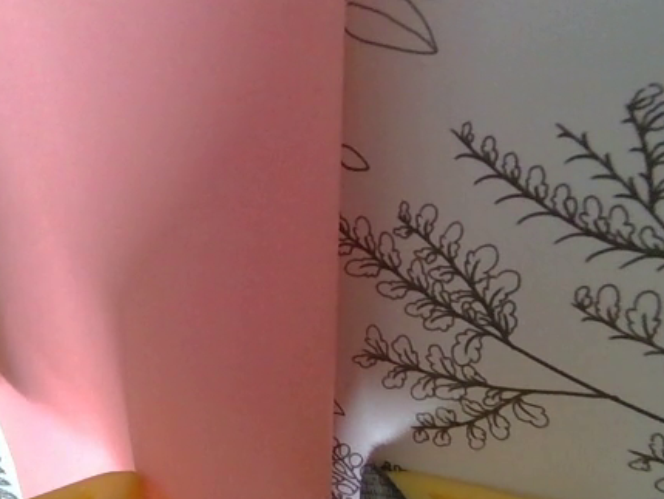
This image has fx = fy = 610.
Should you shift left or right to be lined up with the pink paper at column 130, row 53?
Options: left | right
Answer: left
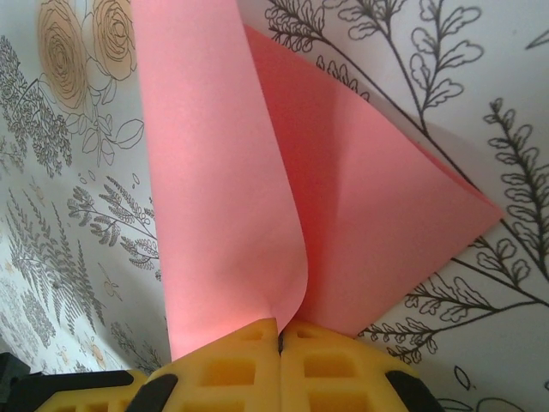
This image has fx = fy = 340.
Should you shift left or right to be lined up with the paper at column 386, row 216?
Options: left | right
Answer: right
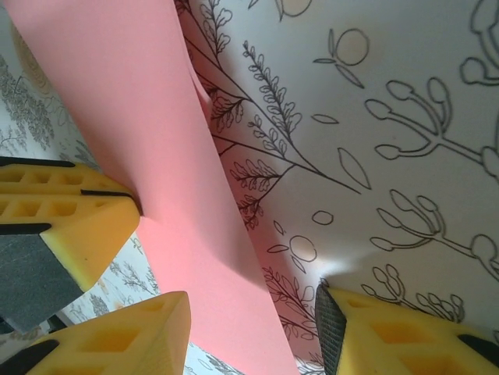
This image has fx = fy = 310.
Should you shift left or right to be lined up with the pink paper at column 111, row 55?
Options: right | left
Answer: left
